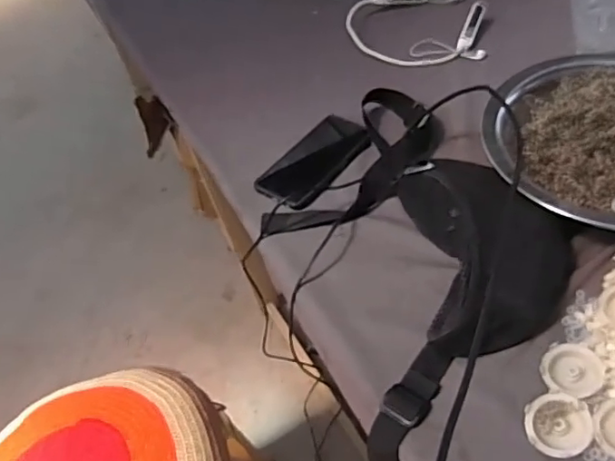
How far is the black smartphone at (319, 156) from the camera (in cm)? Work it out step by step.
Edge pixels: (275, 201), (359, 124)
True size across the line of sight ≈ 14.7 cm
Size in pixels = sqrt((359 - 275)^2 + (201 - 124)^2) = 114 px
Focal length ≈ 570 px
Distance from the camera = focal length * true size / size in pixels = 570 * 14.7 / 114 = 73.5 cm
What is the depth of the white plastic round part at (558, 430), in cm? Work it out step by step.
Edge pixels: (523, 425), (593, 425)
True size across the line of sight ≈ 5.9 cm
Size in pixels = 593 - 523 = 70 px
Distance from the camera = focal length * true size / size in pixels = 570 * 5.9 / 70 = 48.0 cm
